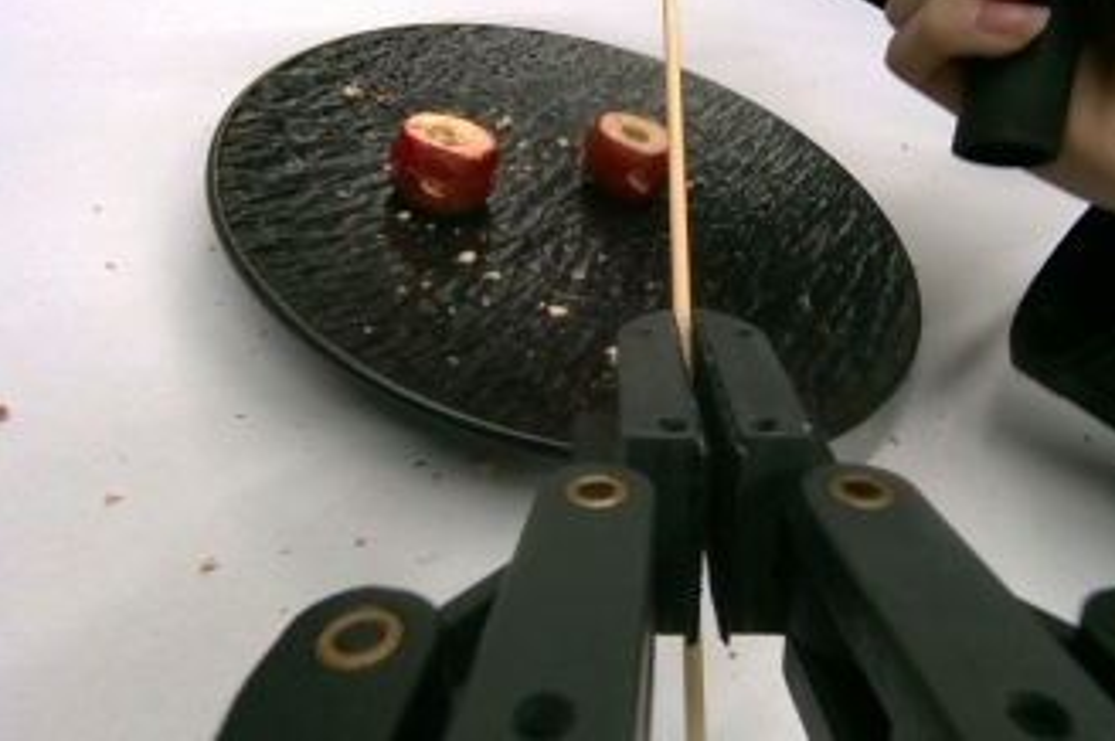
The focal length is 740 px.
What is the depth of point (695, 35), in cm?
40.0
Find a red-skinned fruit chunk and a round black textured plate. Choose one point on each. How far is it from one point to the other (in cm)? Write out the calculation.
Red-skinned fruit chunk: at (447, 147), depth ≈ 20.1 cm
Round black textured plate: at (470, 307), depth ≈ 18.7 cm
Gap across the image ≈ 4.5 cm
Depth gap = 20.1 − 18.7 = 1.4 cm
Total distance = √(gap across the image² + depth gap²) = √(4.5² + 1.4²) = 4.7 cm
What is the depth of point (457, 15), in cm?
33.9
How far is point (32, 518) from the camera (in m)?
0.134
